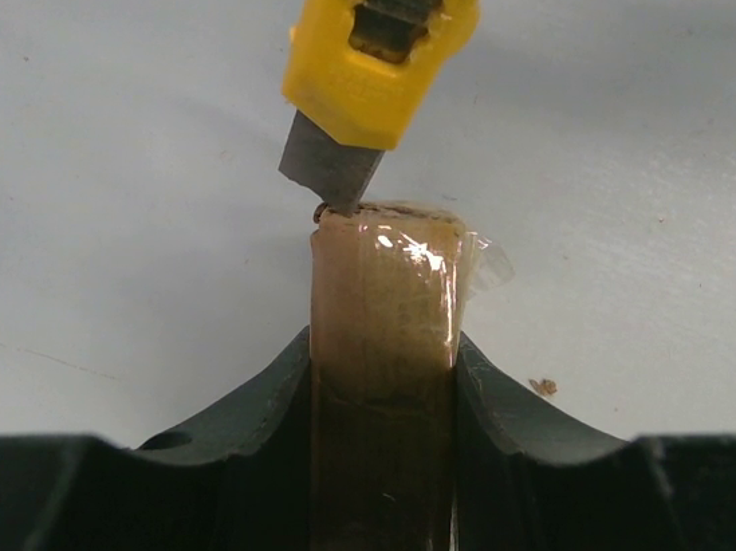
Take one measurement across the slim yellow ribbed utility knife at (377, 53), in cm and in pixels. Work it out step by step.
Actual size ≈ 2.5 cm
Edge pixels: (301, 21), (434, 77)
Apparent size = √((434 - 301)² + (77 - 21)²) = 144 px
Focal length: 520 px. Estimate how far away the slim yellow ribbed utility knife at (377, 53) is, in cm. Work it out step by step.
Distance = focal length × actual size / apparent size = 520 × 2.5 / 144 = 9.0 cm
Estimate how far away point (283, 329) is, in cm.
25.1
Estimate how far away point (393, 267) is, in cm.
10.9
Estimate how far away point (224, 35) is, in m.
0.25
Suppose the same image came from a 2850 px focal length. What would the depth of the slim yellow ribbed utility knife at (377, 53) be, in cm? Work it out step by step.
Distance = focal length × actual size / apparent size = 2850 × 2.5 / 144 = 49.5 cm
